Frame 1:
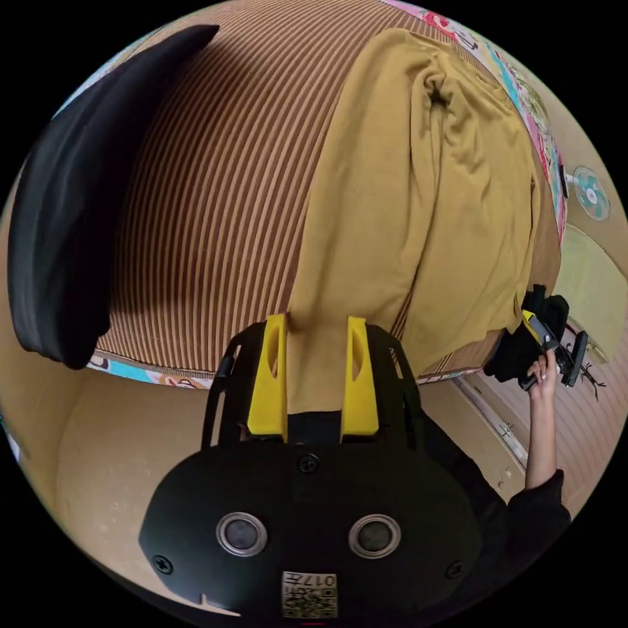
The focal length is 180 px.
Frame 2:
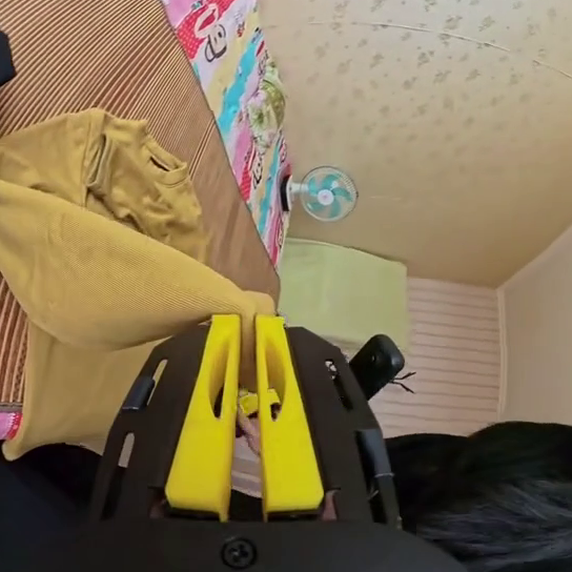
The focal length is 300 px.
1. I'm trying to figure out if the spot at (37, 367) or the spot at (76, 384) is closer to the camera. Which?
the spot at (37, 367)
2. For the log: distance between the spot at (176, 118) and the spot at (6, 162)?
48.4 centimetres
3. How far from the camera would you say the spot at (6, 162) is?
27.1 centimetres
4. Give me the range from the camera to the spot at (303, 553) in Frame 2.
4.2 centimetres
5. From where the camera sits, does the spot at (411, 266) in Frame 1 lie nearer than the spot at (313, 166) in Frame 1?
no
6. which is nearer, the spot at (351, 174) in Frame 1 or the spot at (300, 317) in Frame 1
the spot at (351, 174) in Frame 1
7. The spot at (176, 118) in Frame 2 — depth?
67.0 centimetres
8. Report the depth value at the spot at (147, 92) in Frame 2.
54.8 centimetres
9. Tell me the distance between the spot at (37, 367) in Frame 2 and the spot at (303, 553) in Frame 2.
46.8 centimetres
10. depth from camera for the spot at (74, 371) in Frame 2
39.0 centimetres
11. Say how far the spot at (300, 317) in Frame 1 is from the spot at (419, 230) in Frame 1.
11.2 centimetres
